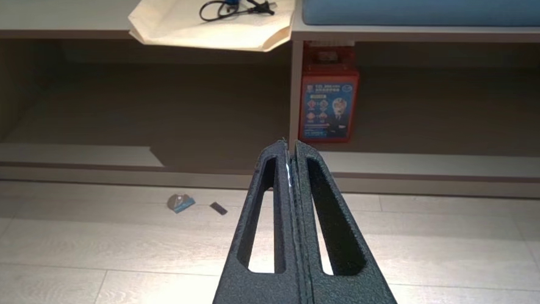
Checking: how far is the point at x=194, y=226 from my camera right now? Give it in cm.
92.0
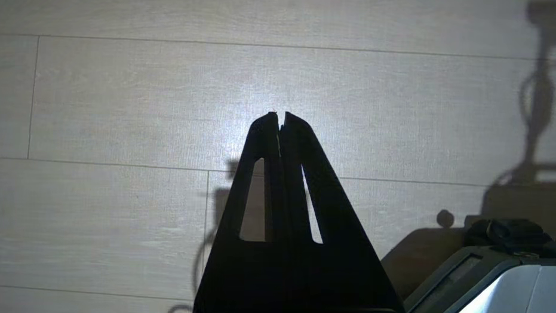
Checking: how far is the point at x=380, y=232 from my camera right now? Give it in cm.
59.9
